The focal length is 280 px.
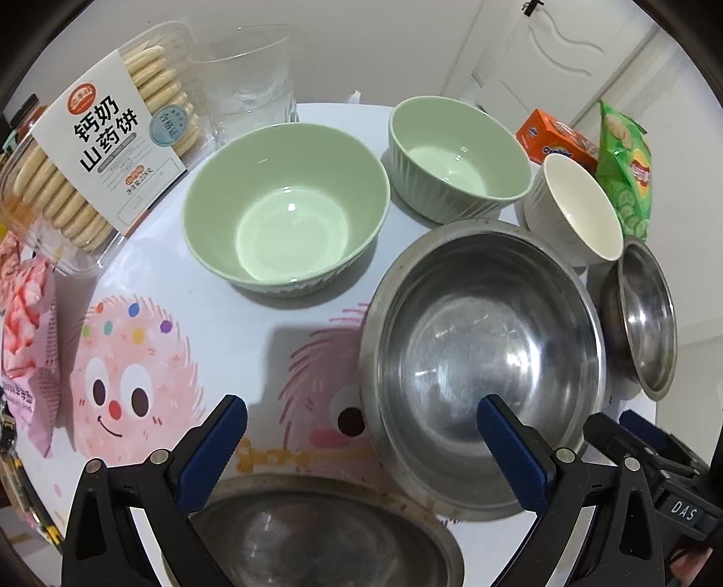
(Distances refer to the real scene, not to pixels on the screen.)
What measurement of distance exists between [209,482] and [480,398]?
17.9 centimetres

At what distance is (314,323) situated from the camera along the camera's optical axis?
182mm

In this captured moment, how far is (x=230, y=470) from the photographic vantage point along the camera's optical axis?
0.500 feet

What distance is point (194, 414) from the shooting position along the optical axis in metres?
0.158

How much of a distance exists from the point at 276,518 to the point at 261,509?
1.3 cm

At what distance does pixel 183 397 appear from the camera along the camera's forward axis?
0.159 meters

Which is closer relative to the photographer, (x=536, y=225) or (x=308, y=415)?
(x=308, y=415)

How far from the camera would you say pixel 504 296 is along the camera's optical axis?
19.3cm

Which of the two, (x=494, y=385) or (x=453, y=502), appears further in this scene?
(x=494, y=385)

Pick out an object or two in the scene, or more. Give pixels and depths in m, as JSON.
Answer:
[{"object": "green bowl", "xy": [284, 211], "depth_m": 0.197}]

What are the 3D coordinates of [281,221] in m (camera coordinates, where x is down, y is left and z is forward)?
(-0.073, 0.062, 0.195)

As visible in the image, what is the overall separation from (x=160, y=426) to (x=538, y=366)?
29.5 cm

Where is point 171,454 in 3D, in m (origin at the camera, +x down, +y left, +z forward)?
(0.041, 0.058, 0.062)

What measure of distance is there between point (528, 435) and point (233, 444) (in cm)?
10.6

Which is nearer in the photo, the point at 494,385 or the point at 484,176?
the point at 494,385

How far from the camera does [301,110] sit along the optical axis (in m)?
0.227

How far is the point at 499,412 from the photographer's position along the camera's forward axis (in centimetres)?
9.2

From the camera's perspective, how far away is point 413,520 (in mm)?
111
